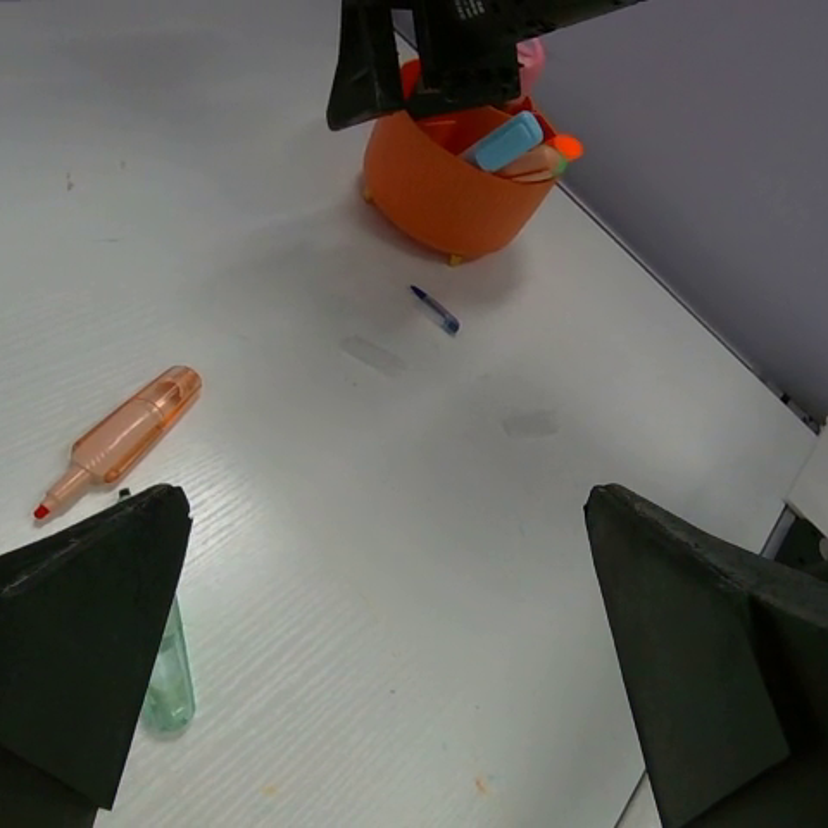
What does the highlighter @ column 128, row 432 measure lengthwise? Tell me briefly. It comes to about 11.3cm.
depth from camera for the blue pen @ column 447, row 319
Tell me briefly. 51.7cm, roughly.
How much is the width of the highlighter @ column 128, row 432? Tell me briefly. I'd estimate 2.7cm.
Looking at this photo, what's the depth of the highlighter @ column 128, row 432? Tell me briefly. Depth: 34.8cm.
